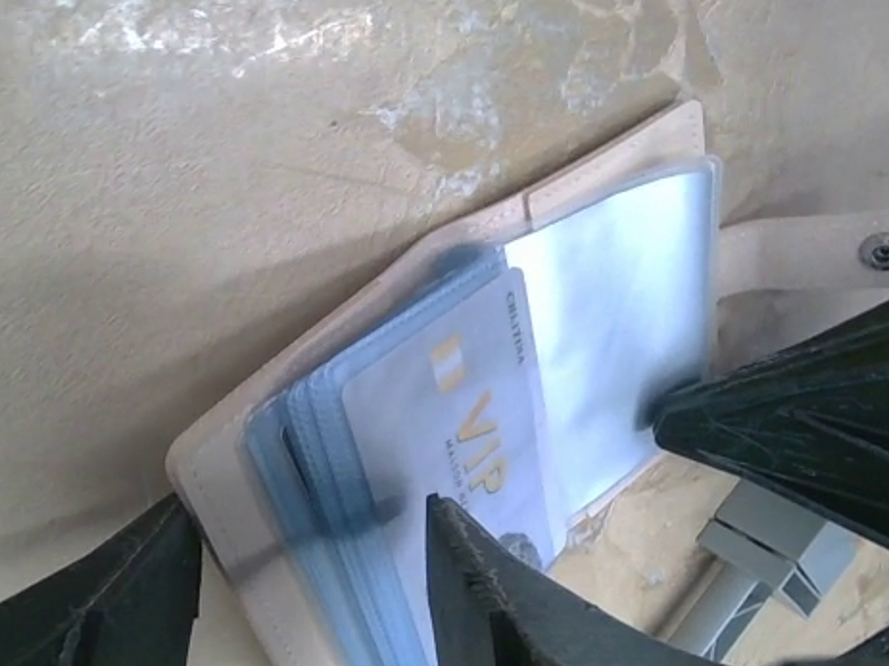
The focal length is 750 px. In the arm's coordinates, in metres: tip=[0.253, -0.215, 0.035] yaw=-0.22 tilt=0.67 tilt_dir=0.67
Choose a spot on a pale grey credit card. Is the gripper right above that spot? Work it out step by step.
Pale grey credit card: at (444, 415)
Spot straight below the gripper: (310, 507)
Offset right in the picture ≈ 0.032 m
Offset up in the picture ≈ 0.014 m
Picture right, in the arm's axes = (cos(yaw), sin(yaw)) = (cos(-0.22), sin(-0.22)) = (0.976, -0.218)
Picture up, in the arm's axes = (-sin(yaw), cos(yaw)) = (0.218, 0.976)
Move = offset right × picture right + offset up × picture up = 0.032 × (0.976, -0.218) + 0.014 × (0.218, 0.976) = (0.034, 0.007) m
New position = tip + move = (0.253, -0.215) + (0.034, 0.007) = (0.287, -0.208) m
Length of the move = √(0.034² + 0.007²) = 0.035 m
Lined up (within 0.02 m)? 0.035 ≥ 0.02, so no
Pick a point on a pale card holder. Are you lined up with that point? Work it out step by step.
Pale card holder: at (782, 254)
Spot straight below the gripper: (310, 507)
Offset right in the picture ≈ 0.145 m
Offset up in the picture ≈ 0.040 m
Picture right, in the arm's axes = (cos(yaw), sin(yaw)) = (cos(-0.22), sin(-0.22)) = (0.976, -0.218)
Picture up, in the arm's axes = (-sin(yaw), cos(yaw)) = (0.218, 0.976)
Move = offset right × picture right + offset up × picture up = 0.145 × (0.976, -0.218) + 0.040 × (0.218, 0.976) = (0.150, 0.007) m
New position = tip + move = (0.253, -0.215) + (0.150, 0.007) = (0.403, -0.208) m
Length of the move = √(0.150² + 0.007²) = 0.150 m
Lined up (within 0.02 m)? 0.150 ≥ 0.02, so no
